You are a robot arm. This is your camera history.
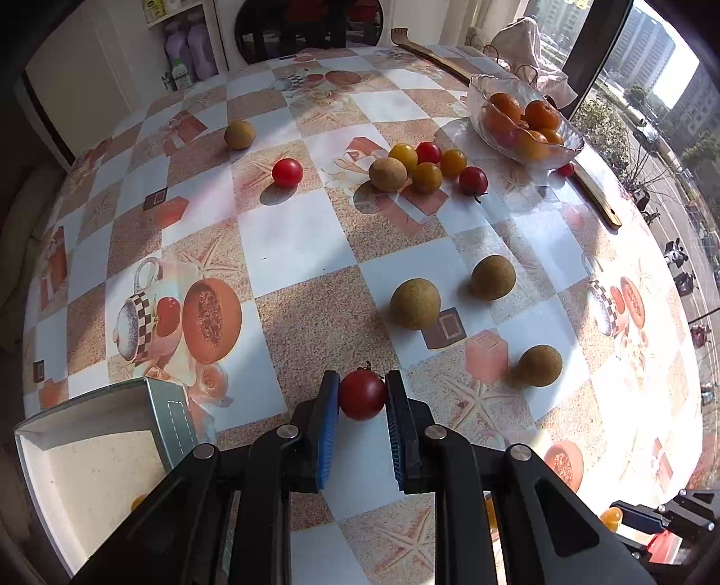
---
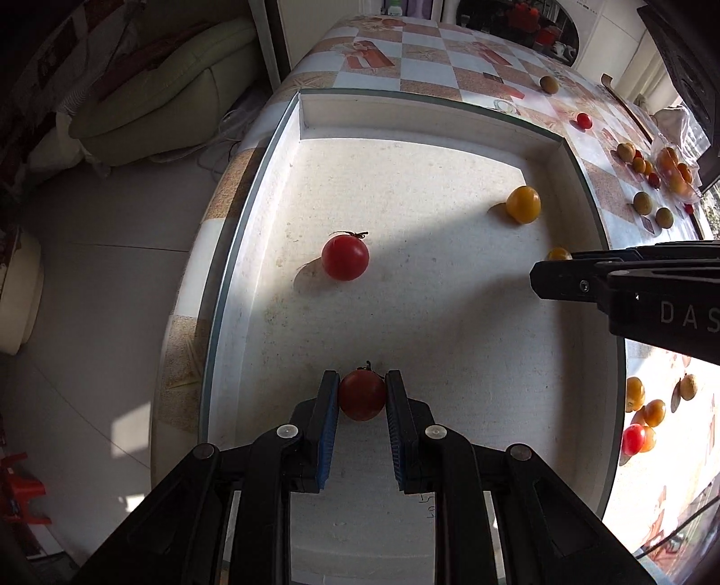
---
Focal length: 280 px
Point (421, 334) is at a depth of 137 millimeters.
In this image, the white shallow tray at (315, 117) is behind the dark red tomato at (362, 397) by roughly 62 millimeters.
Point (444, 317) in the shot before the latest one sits 154 millimeters from the camera.
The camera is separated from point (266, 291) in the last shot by 144 millimeters.
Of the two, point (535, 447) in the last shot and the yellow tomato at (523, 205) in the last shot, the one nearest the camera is point (535, 447) in the last shot.
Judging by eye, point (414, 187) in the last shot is 163 millimeters from the camera.
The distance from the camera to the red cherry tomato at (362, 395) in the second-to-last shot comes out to 110 millimeters.
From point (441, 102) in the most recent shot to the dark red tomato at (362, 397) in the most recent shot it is 195 millimeters.
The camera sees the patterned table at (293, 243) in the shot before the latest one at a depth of 165 millimeters.
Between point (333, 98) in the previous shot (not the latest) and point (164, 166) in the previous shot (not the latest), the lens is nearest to point (164, 166) in the previous shot (not the latest).
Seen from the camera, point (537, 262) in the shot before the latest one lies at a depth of 172 millimeters.
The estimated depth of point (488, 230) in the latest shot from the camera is 155 millimeters.
